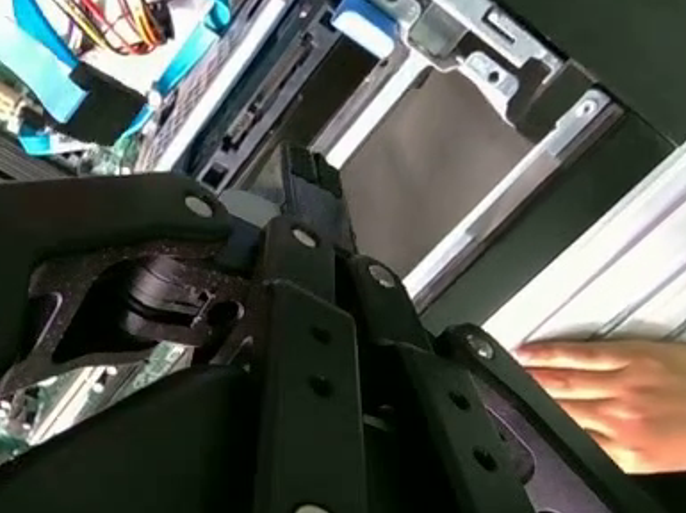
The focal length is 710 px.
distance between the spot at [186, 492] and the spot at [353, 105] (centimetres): 14.6
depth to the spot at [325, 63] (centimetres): 19.0
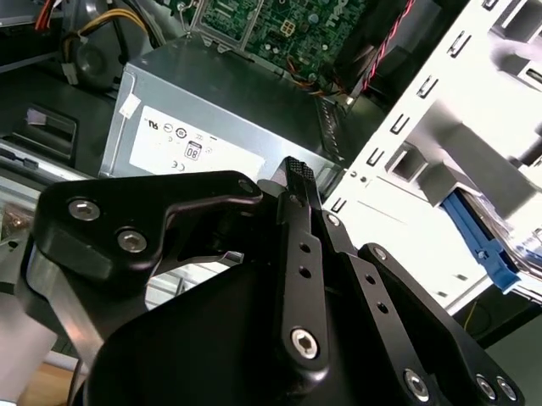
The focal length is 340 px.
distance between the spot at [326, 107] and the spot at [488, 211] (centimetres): 19.3
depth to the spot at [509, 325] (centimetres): 171.4
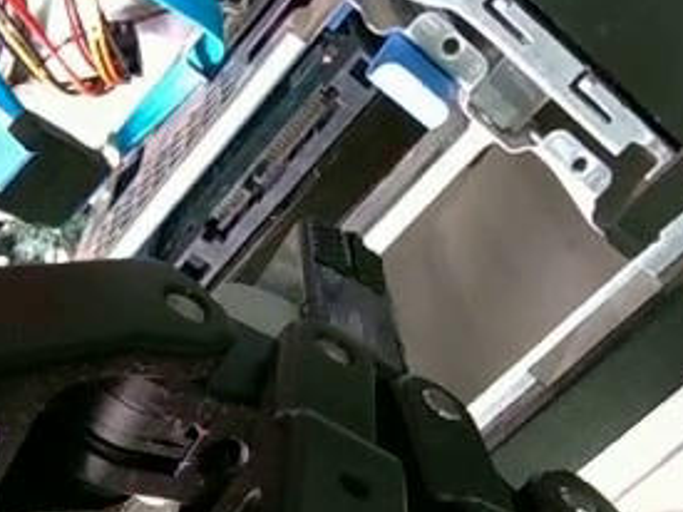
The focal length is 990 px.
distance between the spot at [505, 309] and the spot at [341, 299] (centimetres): 12.9
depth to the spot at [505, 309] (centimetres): 26.9
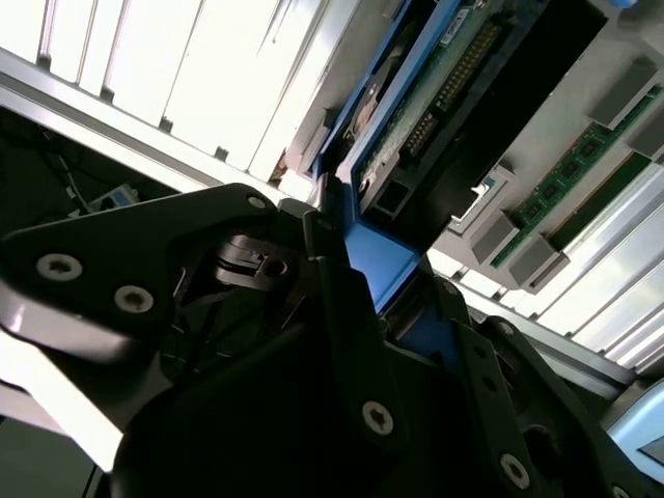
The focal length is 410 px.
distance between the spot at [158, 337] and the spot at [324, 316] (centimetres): 3.0
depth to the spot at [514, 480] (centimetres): 6.6
